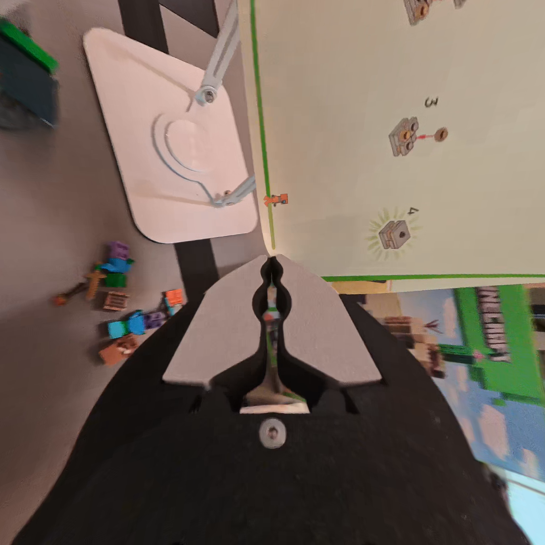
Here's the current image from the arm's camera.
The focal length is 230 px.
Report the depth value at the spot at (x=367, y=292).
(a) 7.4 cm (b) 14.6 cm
(b) 14.6 cm
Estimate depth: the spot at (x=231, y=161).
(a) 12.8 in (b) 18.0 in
(a) 12.8 in
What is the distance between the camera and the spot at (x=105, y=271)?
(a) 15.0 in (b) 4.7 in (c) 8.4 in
(c) 8.4 in
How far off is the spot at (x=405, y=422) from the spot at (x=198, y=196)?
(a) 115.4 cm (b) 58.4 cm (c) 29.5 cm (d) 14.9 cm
(c) 29.5 cm
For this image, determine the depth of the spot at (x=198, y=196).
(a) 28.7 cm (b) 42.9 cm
(a) 28.7 cm
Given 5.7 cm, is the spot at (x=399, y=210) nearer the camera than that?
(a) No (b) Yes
(a) No
